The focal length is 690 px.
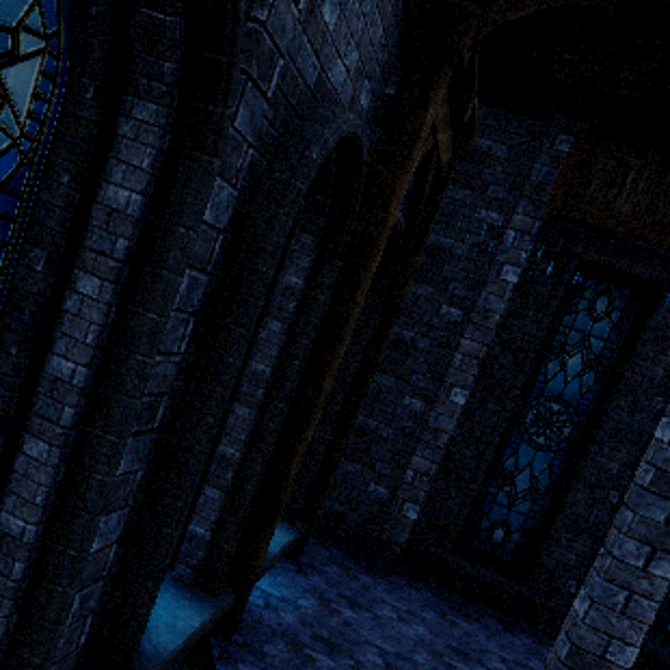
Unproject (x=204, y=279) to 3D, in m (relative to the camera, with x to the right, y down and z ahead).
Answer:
(-0.75, -0.29, 3.91)

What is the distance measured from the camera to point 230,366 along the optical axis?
14.1 ft

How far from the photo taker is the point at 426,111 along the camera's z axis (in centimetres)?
655

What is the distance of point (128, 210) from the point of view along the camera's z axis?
9.79ft

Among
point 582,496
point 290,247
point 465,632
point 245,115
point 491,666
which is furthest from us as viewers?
point 582,496

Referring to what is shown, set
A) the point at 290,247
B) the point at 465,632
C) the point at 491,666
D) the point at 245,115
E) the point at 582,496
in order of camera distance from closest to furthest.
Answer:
1. the point at 245,115
2. the point at 290,247
3. the point at 491,666
4. the point at 465,632
5. the point at 582,496

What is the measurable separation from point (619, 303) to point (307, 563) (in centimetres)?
602

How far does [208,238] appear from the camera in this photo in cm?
378

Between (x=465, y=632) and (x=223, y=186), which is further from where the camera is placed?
(x=465, y=632)

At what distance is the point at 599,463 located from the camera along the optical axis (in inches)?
418

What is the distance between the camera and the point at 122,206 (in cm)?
299

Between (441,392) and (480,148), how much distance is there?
3672 millimetres

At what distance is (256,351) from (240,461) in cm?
100

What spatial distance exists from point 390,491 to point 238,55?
8887 mm

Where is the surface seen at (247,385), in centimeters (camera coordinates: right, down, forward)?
(-78, 47, 596)

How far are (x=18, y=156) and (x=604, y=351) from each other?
9.73m

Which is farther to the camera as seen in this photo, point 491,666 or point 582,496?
point 582,496

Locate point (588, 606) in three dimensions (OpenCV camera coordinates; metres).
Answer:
(2.11, 2.31, 5.83)

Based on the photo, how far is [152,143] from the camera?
2.98m

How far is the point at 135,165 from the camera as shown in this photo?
299 cm

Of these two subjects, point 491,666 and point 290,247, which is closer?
point 290,247

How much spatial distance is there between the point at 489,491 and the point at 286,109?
27.0 feet

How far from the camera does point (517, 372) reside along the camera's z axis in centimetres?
1090
